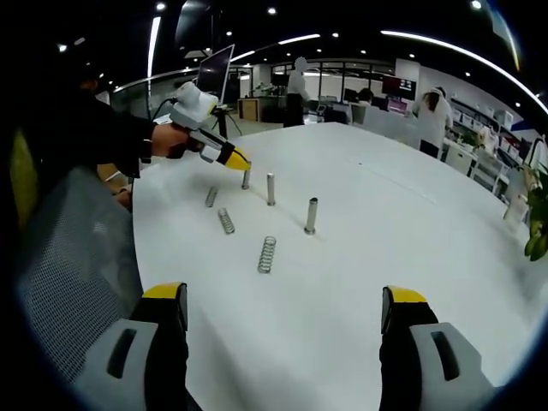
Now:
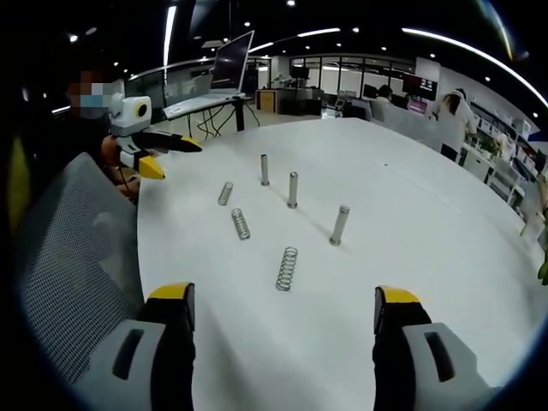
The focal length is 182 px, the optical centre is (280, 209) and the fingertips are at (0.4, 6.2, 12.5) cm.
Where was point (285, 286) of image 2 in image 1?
[266, 269]
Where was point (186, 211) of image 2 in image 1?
[176, 214]
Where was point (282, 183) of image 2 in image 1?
[262, 185]
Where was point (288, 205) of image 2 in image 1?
[267, 204]
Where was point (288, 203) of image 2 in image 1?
[267, 202]
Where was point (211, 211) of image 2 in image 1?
[199, 212]
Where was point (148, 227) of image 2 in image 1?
[143, 229]
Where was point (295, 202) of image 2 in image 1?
[274, 200]
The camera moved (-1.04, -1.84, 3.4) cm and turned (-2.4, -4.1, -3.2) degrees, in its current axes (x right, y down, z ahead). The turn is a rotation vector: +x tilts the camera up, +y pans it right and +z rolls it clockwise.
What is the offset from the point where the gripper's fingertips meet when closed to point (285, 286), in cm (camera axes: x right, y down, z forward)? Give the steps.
Match in image 1: (266, 269)
Lens distortion: too large to triangulate
Depth ≈ 18.6 cm
Right of the camera ≈ 0.5 cm
Down from the camera ≈ 8.4 cm
From the fingertips = (right, down, depth) - fingertips = (0.5, 8.4, 18.6) - (0.4, 6.2, 12.5) = (0.1, 2.2, 6.1) cm
Would the fingertips close on that exact spot? no
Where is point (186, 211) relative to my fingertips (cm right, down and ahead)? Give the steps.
Match in image 1: (176, 214)
Lens distortion: too large to triangulate
Depth ≈ 27.9 cm
Right of the camera ≈ -16.1 cm
Down from the camera ≈ 0.4 cm
From the fingertips = (right, down, depth) - fingertips = (-16.1, 0.4, 27.9) - (0.4, 6.2, 12.5) = (-16.5, -5.8, 15.4) cm
Would the fingertips close on that exact spot? no
